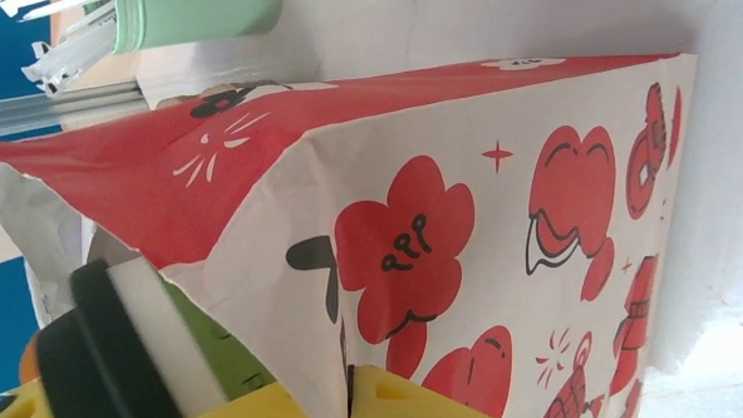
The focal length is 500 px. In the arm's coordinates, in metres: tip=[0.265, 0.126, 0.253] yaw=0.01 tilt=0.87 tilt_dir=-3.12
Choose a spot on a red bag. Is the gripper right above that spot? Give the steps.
Red bag: at (443, 226)
Going straight down, the gripper lands at: (737, 134)
Offset right in the picture ≈ -0.011 m
Offset up in the picture ≈ 0.017 m (measured parallel to the ground, though from here the point appears below the landing spot)
Picture right, in the arm's axes = (cos(yaw), sin(yaw)) = (cos(0.01), sin(0.01)) = (1.000, 0.010)
Picture up, in the arm's axes = (-sin(yaw), cos(yaw)) = (-0.010, 1.000)
Move = offset right * picture right + offset up * picture up = -0.011 * (1.000, 0.010) + 0.017 * (-0.010, 1.000) = (-0.011, 0.017) m
Target = tip + move = (0.265, 0.126) + (-0.011, 0.017) = (0.254, 0.143) m
Distance to move = sqrt((-0.011)^2 + 0.017^2) = 0.02025 m
Lined up (within 0.02 m)? 0.02025 >= 0.02, so no
